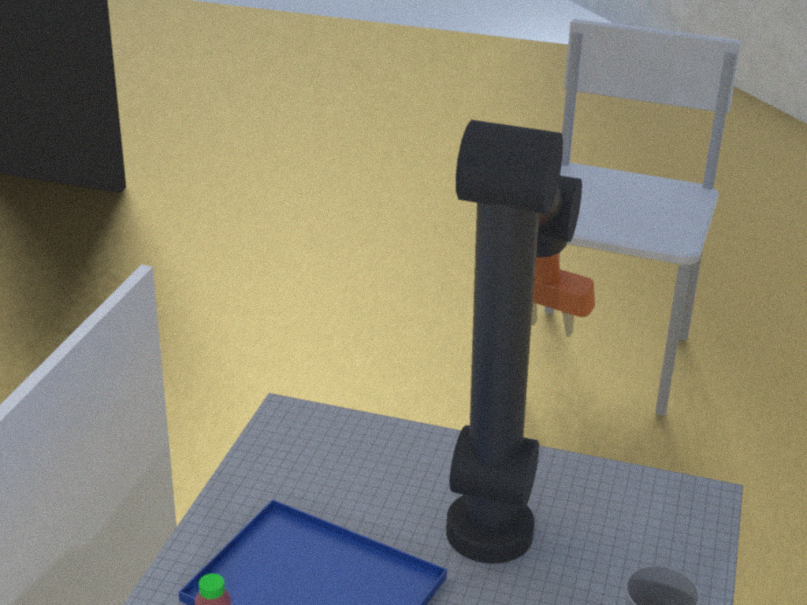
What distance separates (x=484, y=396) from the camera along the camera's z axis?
4.969 ft

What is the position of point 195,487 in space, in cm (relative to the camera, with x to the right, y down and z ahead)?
(-47.3, 42.1, 277.0)

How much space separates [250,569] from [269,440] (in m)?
0.286

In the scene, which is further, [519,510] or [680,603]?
[519,510]

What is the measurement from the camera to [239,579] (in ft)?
5.235

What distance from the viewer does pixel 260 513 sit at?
169.1 centimetres

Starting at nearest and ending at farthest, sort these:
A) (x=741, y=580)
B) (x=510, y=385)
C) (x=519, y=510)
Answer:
(x=510, y=385), (x=519, y=510), (x=741, y=580)

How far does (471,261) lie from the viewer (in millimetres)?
3722

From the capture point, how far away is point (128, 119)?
15.178ft

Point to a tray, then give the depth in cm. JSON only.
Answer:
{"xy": [314, 566], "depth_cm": 162.1}

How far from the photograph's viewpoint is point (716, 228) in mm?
3956

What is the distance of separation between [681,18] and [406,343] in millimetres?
2711

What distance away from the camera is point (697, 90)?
3030 millimetres

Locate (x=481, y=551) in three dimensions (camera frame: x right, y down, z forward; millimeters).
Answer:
(105, 332, 1624)

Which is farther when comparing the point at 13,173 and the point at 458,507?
the point at 13,173

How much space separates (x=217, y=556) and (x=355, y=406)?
145.0cm

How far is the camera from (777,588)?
2536mm

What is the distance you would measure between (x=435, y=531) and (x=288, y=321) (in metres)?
1.767
